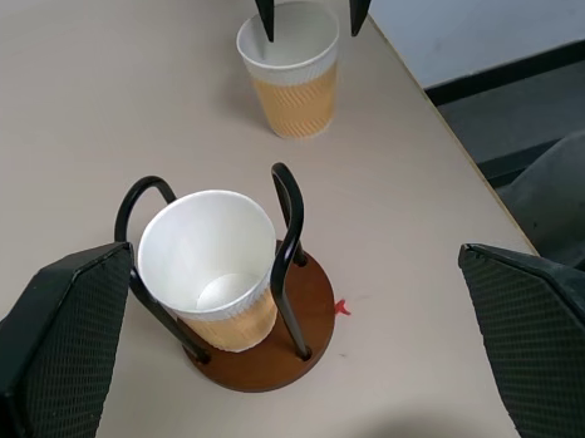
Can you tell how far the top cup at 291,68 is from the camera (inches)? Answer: 12.8
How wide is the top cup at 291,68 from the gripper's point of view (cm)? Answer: 6.1
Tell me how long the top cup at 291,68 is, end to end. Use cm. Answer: 9.8
